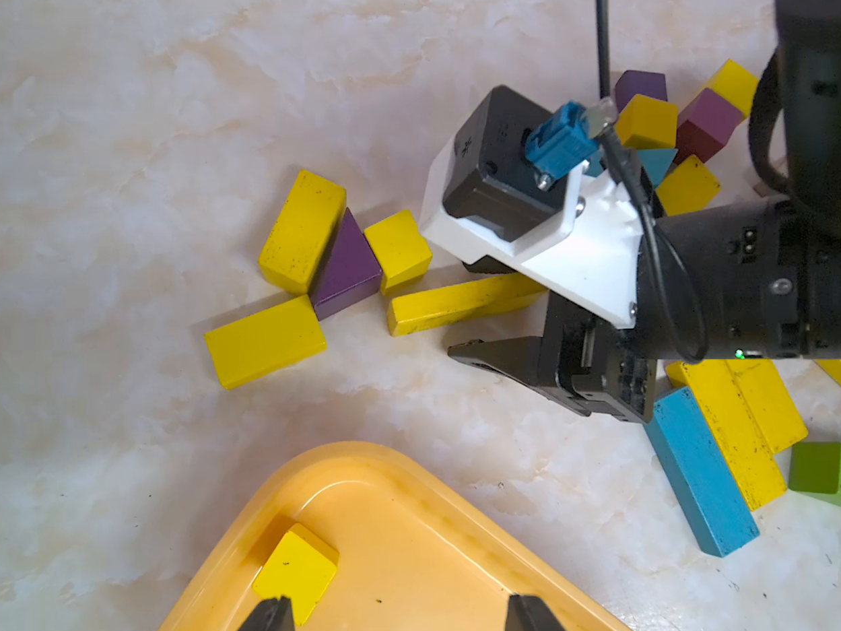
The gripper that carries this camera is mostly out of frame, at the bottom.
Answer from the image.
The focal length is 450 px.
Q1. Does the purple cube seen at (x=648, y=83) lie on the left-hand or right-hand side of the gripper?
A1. right

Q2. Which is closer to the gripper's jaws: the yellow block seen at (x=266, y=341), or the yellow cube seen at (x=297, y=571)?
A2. the yellow cube

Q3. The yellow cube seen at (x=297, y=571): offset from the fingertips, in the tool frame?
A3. left: 0.046 m, then down: 0.087 m, then forward: 0.088 m

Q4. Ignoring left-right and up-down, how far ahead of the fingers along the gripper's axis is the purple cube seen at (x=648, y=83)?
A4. 0.294 m

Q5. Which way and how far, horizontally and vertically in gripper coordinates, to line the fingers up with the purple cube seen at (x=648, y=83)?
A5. right: 0.172 m, then up: 0.112 m

